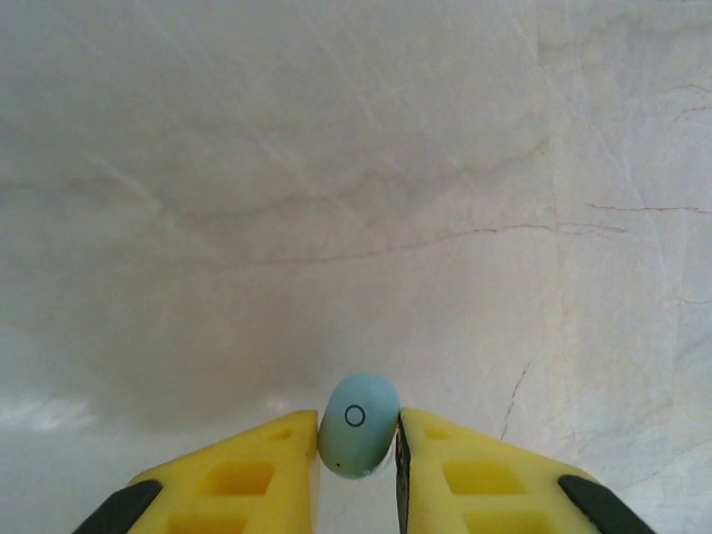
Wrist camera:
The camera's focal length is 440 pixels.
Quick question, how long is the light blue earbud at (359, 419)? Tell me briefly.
Roughly 0.021m.

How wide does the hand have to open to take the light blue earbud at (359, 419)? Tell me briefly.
Somewhere near 0.015m.

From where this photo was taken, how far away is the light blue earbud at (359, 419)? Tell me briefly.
0.086m or so.

